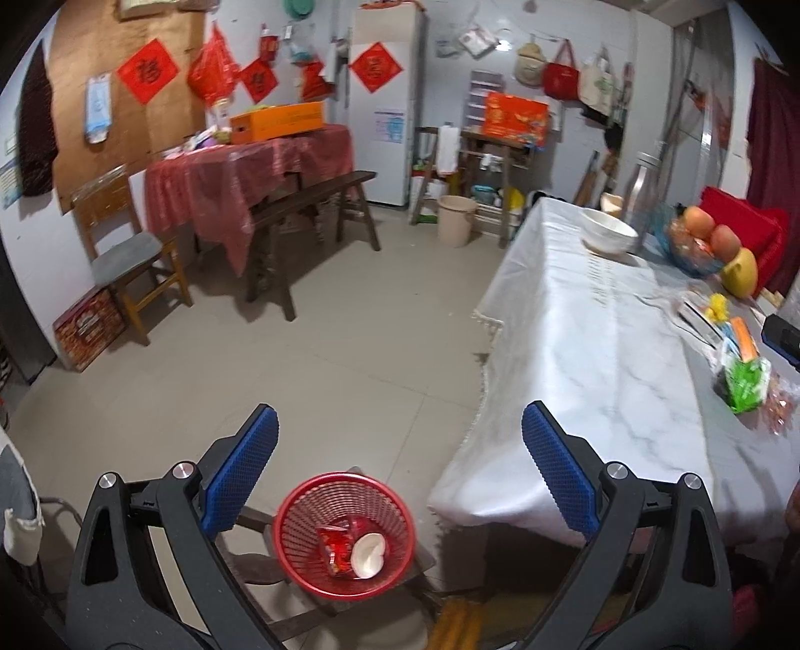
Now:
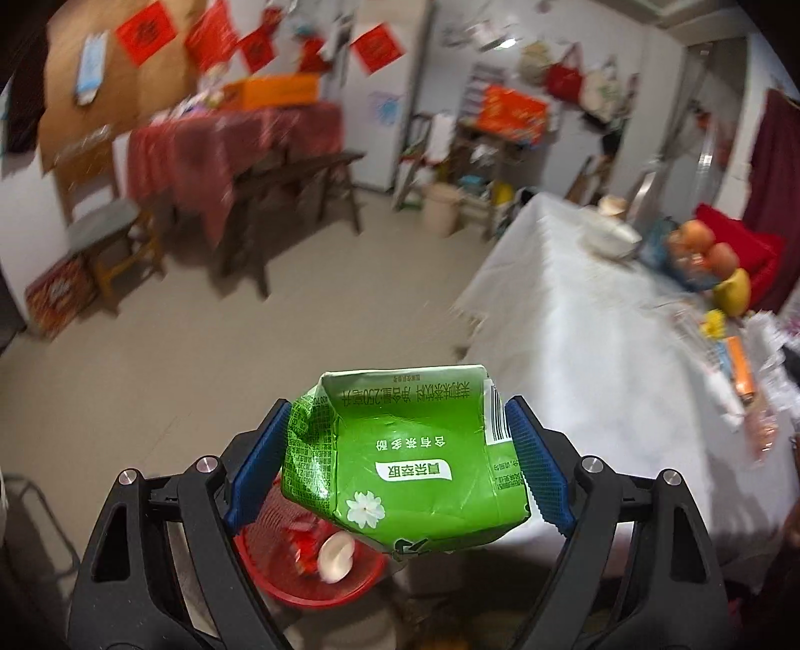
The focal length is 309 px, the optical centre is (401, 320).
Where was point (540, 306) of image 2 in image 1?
[540, 308]
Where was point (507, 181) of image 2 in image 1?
[516, 186]
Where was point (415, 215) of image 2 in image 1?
[431, 228]
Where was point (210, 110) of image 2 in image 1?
[222, 143]
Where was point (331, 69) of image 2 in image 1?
[334, 92]
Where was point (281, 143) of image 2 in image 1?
[294, 170]
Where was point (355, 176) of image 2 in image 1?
[369, 195]
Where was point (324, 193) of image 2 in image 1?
[340, 215]
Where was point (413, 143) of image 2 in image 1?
[422, 158]
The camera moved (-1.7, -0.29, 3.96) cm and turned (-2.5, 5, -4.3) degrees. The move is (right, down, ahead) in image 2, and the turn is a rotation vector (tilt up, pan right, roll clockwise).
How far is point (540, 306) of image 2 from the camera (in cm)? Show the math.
In image 1: (540, 308)
Lens distortion: too large to triangulate
Depth ≈ 31.2 cm
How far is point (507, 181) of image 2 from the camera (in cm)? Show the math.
In image 1: (516, 186)
Lens distortion: too large to triangulate
Depth ≈ 202.5 cm
